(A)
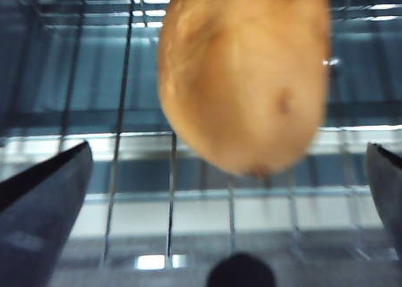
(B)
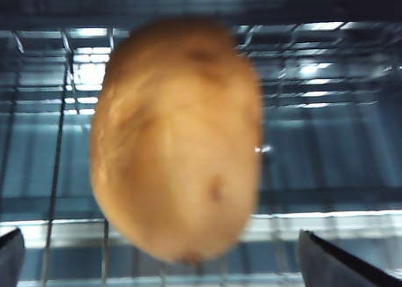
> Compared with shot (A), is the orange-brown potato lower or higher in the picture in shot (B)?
lower
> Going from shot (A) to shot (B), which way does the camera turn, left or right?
right
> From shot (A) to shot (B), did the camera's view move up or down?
up
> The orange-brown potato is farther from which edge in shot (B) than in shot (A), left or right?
right
